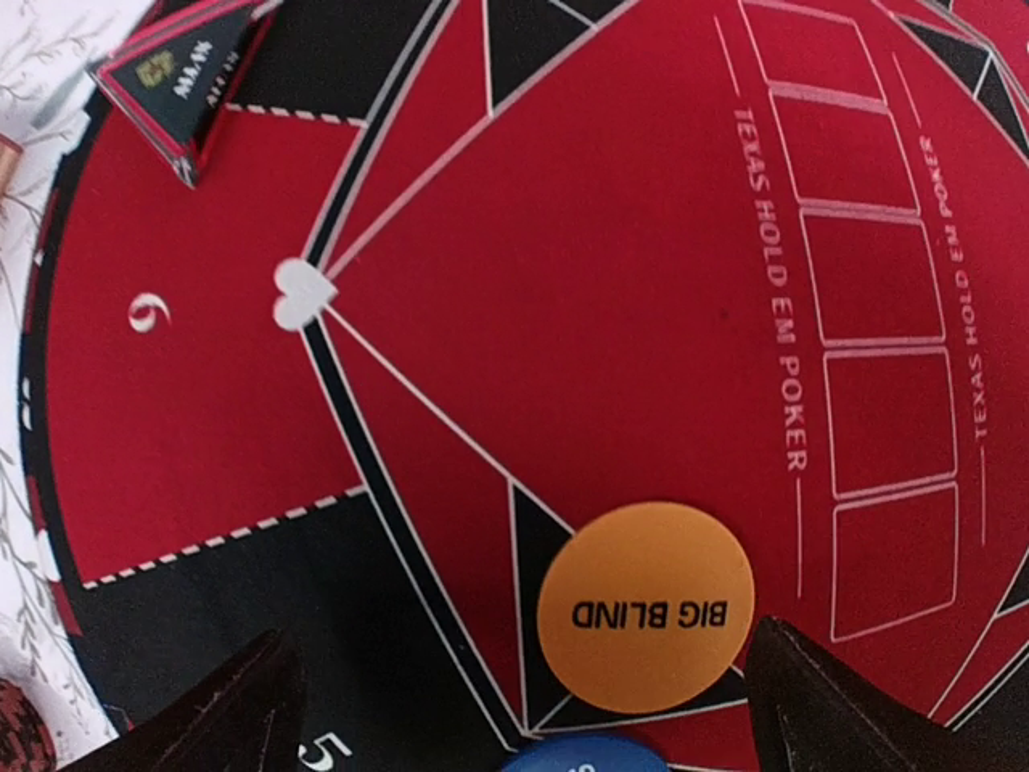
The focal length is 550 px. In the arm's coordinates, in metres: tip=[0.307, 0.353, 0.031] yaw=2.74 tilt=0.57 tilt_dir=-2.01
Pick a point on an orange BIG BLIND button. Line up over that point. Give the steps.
Orange BIG BLIND button: pixel (645, 611)
Where the gripper would land: (522, 636)
Offset right in the image ≈ 0.026 m
Offset up in the image ≈ 0.006 m
Image right, in the arm's axes = (cos(yaw), sin(yaw)) = (cos(2.74), sin(2.74)) = (-0.920, 0.391)
Image up, in the arm's axes = (-sin(yaw), cos(yaw)) = (-0.391, -0.920)
Move = offset right * image right + offset up * image up = 0.026 * (-0.920, 0.391) + 0.006 * (-0.391, -0.920) = (-0.026, 0.005) m
New position = tip + move = (0.307, 0.353) + (-0.026, 0.005) = (0.281, 0.358) m
Length of the move = sqrt((-0.026)^2 + 0.005^2) = 0.026 m
Lined up to begin with (within 0.02 m)? 0.026 >= 0.02, so no
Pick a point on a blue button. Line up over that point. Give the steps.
Blue button: pixel (584, 751)
Where the gripper would land: (522, 636)
Offset right in the image ≈ 0.013 m
Offset up in the image ≈ -0.028 m
Image right, in the arm's axes = (cos(yaw), sin(yaw)) = (cos(2.74), sin(2.74)) = (-0.920, 0.391)
Image up, in the arm's axes = (-sin(yaw), cos(yaw)) = (-0.391, -0.920)
Move = offset right * image right + offset up * image up = 0.013 * (-0.920, 0.391) + (-0.028) * (-0.391, -0.920) = (-0.001, 0.031) m
New position = tip + move = (0.307, 0.353) + (-0.001, 0.031) = (0.306, 0.384) m
Length of the move = sqrt((-0.001)^2 + 0.031^2) = 0.031 m
Lined up to begin with (within 0.02 m)? 0.031 >= 0.02, so no
